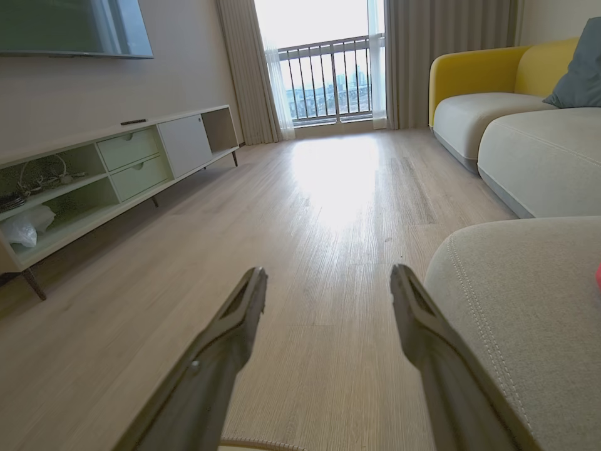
In this photo, does the seat at pixel (x=526, y=301) lie less than 0.2 m from the point the shot was taken from?
A) No B) Yes
A)
ok so point (x=414, y=97) and the low TV cabinet at pixel (x=82, y=175), which one is further away from the camera in this shot
A) the low TV cabinet at pixel (x=82, y=175) B) point (x=414, y=97)
B)
Tell me the distance from the viewpoint to point (x=251, y=262).
A) 1.91 m B) 1.20 m
B)
Which object lies further away from the lens, point (x=409, y=67) or point (x=173, y=305)?
A) point (x=409, y=67) B) point (x=173, y=305)
A)
What's the depth of point (x=15, y=282) in this frame?
A) 2.74 m B) 1.37 m C) 0.69 m D) 0.34 m
B)
What depth would a depth sensor at the camera report for point (x=462, y=280)?
A) 0.25 m B) 0.38 m
B)
